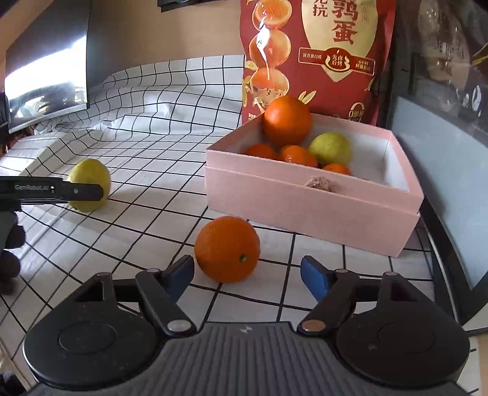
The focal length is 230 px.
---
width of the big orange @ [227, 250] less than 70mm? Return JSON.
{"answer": true}
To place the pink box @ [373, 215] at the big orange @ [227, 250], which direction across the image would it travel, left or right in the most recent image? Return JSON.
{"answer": "left"}
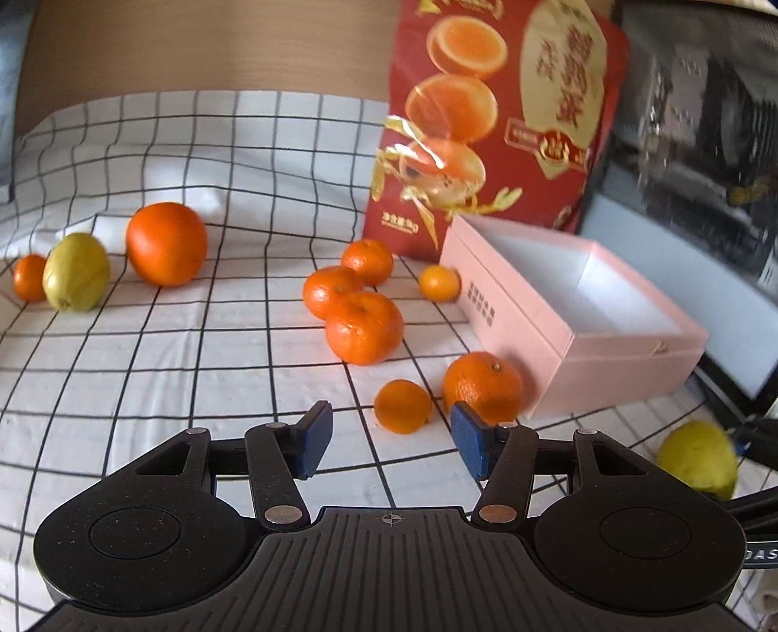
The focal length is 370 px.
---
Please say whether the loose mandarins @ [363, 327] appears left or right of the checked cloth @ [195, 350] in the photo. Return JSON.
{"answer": "right"}
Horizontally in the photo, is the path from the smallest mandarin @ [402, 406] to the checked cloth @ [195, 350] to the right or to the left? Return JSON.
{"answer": "left"}
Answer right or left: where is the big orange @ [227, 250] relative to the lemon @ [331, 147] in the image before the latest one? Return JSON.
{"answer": "left"}
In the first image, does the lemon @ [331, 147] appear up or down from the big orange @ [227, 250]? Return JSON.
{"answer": "up"}
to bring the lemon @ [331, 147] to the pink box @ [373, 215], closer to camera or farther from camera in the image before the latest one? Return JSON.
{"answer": "closer"}
